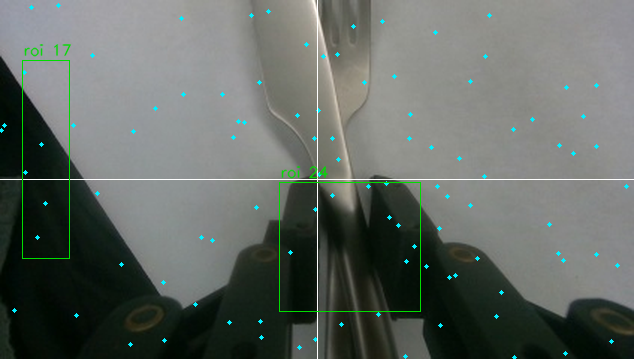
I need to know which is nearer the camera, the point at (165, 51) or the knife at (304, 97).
The knife at (304, 97).
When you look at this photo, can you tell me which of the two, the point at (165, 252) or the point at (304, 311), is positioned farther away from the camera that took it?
The point at (165, 252).
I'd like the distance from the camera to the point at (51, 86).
Roughly 0.117 m.
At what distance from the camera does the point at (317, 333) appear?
Roughly 0.093 m.
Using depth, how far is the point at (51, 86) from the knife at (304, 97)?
Roughly 0.097 m.
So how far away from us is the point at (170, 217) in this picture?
Roughly 0.115 m.
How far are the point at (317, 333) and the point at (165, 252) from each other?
Roughly 0.061 m.
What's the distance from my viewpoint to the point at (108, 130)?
Roughly 0.116 m.
